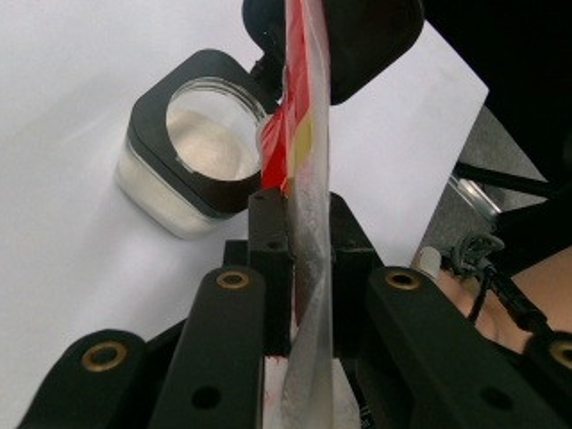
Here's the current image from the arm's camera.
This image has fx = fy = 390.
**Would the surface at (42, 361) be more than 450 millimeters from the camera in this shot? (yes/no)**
No.

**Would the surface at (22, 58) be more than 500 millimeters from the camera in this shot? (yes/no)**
No.

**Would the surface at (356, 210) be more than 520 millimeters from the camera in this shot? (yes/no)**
No.

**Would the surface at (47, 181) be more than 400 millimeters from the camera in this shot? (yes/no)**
No.

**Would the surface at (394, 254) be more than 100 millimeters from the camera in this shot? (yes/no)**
Yes.

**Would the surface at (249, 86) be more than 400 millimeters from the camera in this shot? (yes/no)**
No.

